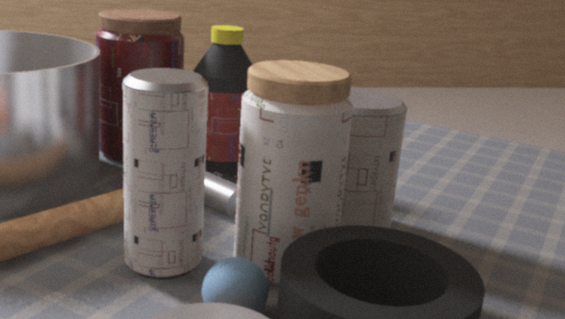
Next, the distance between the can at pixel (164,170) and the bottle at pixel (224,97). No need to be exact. Approximately 0.20 metres
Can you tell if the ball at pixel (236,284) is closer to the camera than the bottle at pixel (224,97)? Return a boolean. True
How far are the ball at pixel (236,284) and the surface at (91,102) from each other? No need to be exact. Approximately 0.25 metres
